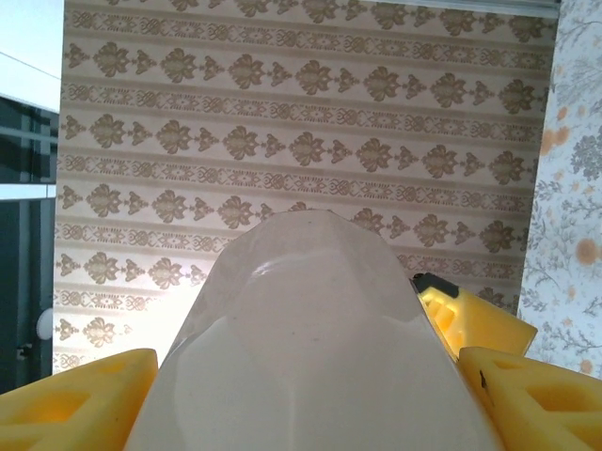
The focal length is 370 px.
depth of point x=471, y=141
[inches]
Its depth is about 29.0 in.

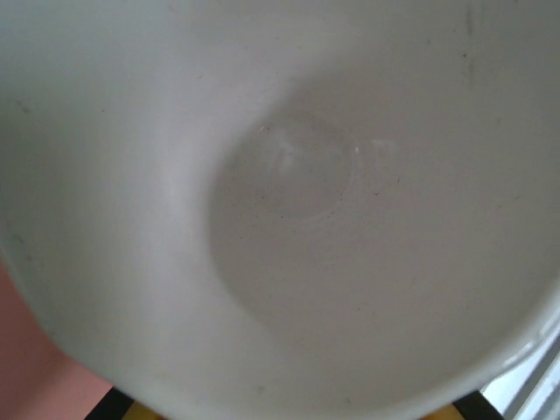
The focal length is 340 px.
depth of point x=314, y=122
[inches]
Its depth is about 3.7 in.

